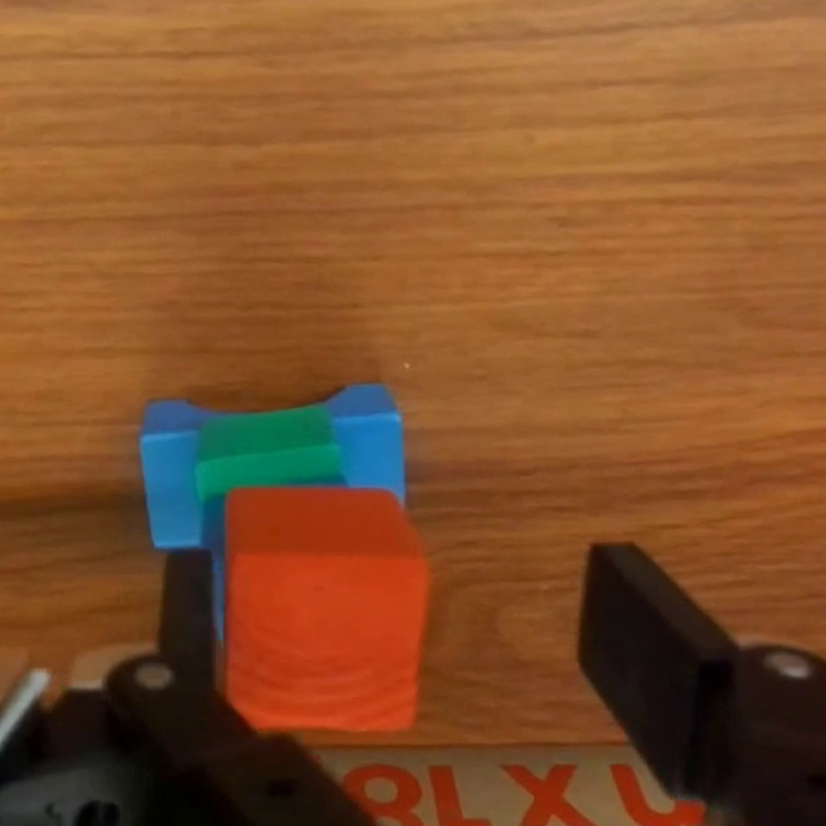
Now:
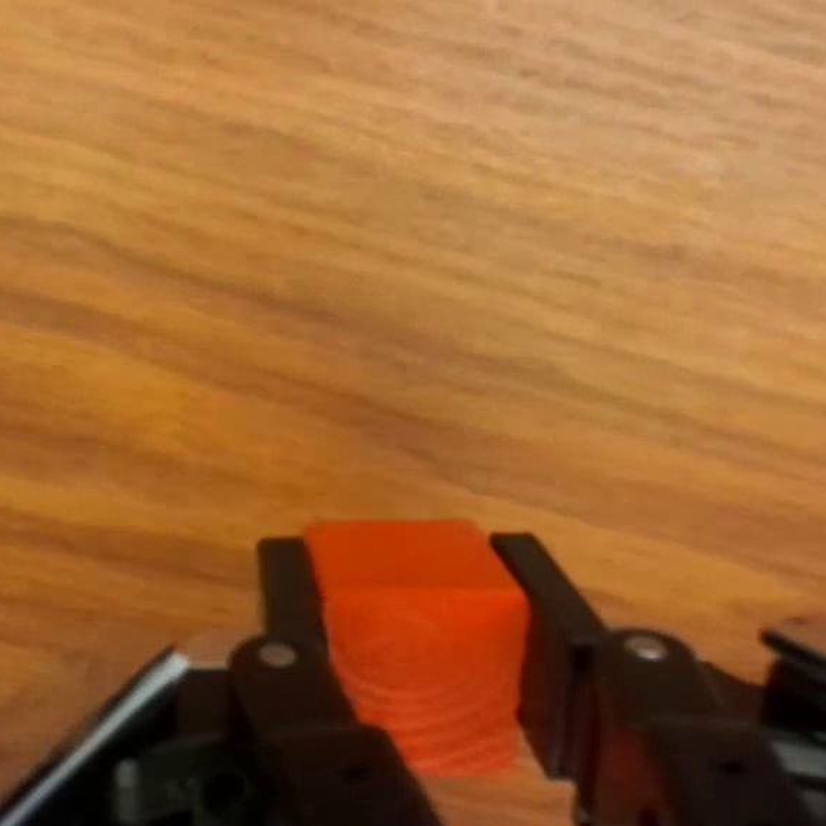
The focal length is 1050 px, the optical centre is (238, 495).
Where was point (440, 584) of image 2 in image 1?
moved
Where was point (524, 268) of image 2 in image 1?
out of view
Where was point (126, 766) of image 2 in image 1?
on the gripper
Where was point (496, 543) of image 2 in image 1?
on the gripper
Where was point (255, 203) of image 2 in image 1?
out of view
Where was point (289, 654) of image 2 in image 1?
on the gripper
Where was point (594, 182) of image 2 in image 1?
out of view
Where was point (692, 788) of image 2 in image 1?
on the gripper
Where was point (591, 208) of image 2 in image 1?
out of view
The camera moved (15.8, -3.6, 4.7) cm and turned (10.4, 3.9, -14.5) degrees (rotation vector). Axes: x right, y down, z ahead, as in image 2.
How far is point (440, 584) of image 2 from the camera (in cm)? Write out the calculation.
In image 1: it moved, so can't triangulate
Depth by eye ≈ 14.8 cm
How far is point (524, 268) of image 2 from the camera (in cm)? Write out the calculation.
In image 1: out of view, so can't triangulate
Depth by eye ≈ 20.0 cm
